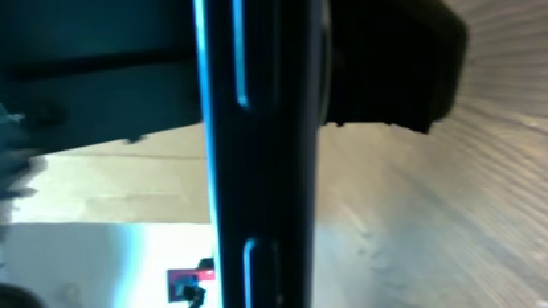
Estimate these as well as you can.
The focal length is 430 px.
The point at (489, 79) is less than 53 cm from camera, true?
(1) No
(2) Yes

(2) Yes

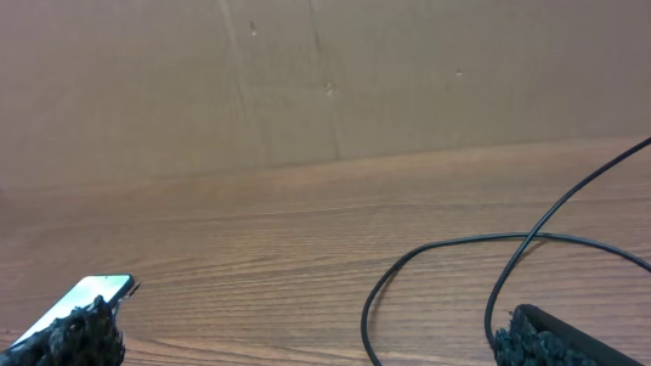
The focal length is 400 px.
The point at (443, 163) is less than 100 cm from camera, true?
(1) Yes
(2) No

(1) Yes

